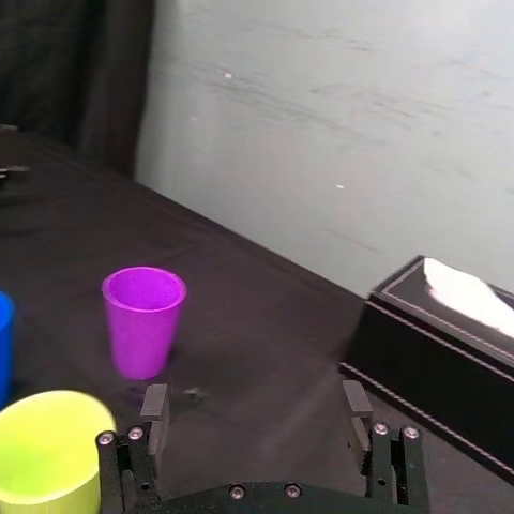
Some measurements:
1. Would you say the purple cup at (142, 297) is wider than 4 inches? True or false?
False.
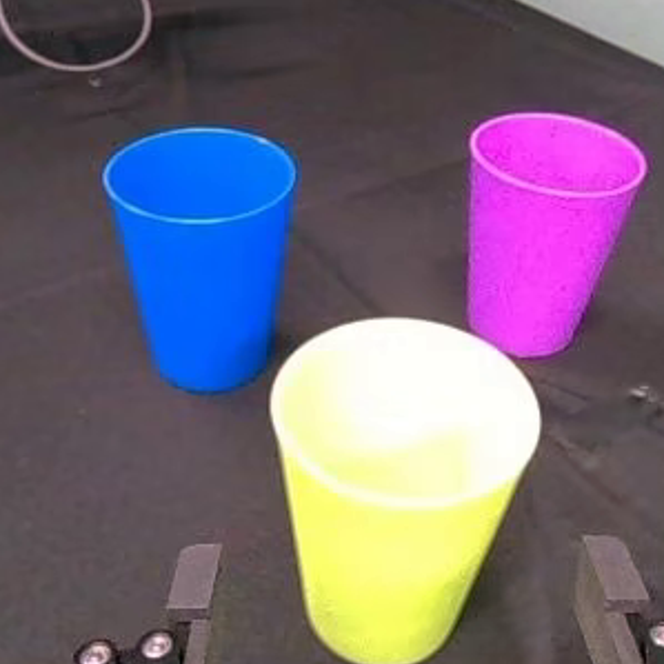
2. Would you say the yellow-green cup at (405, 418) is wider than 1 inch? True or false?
True.
